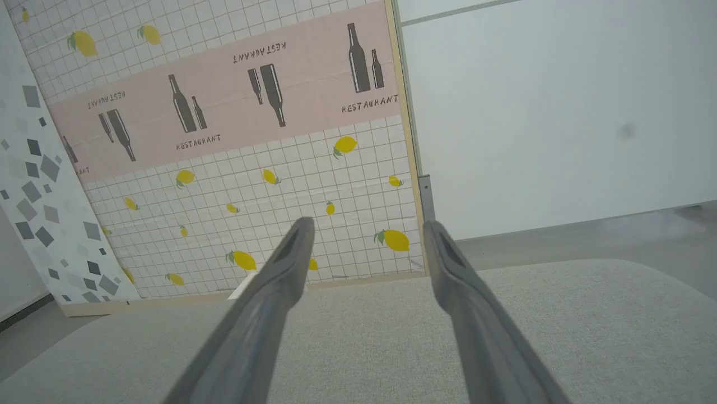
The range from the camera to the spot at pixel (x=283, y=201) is 976 mm.
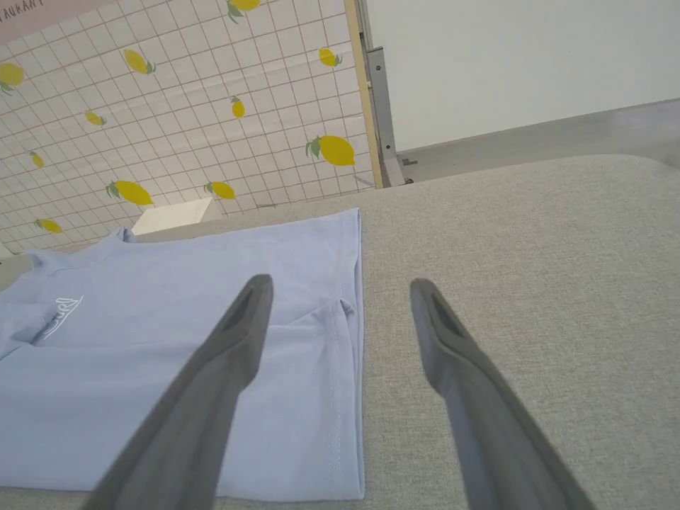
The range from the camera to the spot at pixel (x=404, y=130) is 1038 mm.
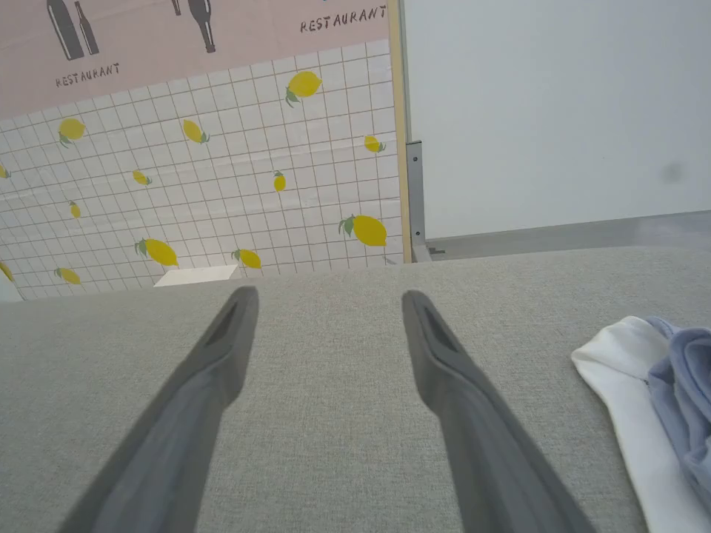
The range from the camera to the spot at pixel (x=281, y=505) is 196 mm.
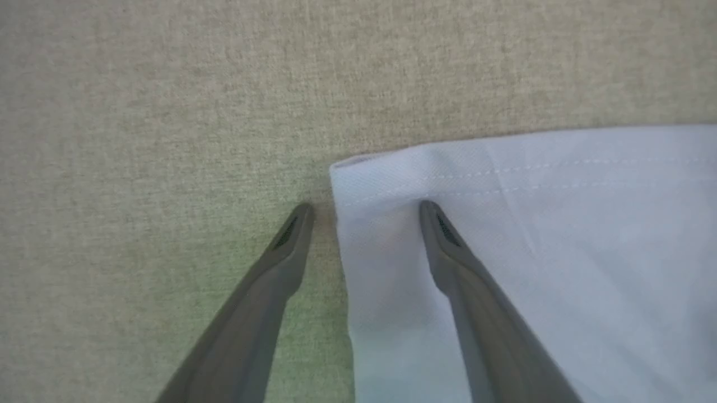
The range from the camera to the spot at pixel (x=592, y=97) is 89 mm.
